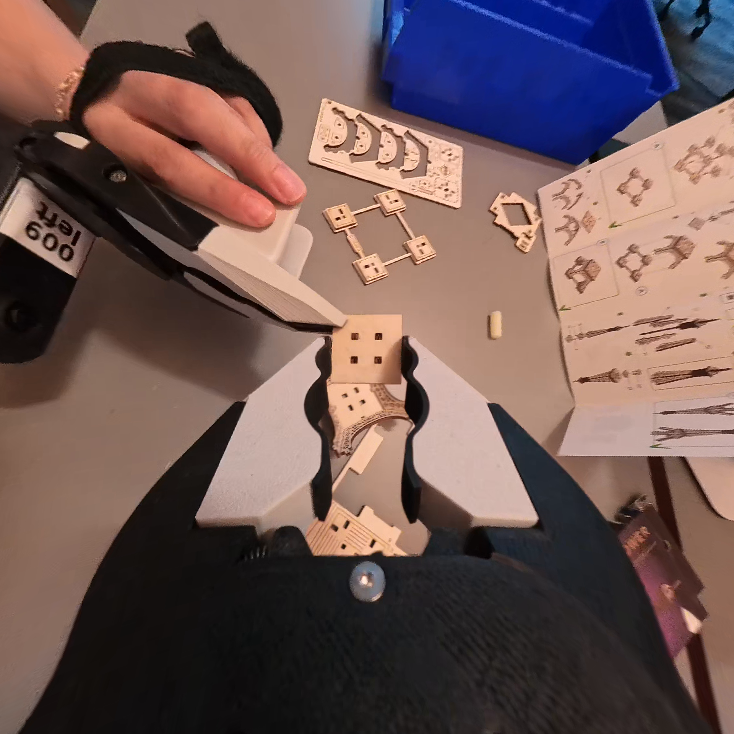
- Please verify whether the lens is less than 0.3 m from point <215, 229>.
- Yes
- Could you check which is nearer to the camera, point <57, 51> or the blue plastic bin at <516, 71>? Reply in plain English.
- That would be point <57, 51>.
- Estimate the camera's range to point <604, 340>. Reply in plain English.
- 0.294 m or so.
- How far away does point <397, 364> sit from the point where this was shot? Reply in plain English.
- About 0.138 m from the camera.
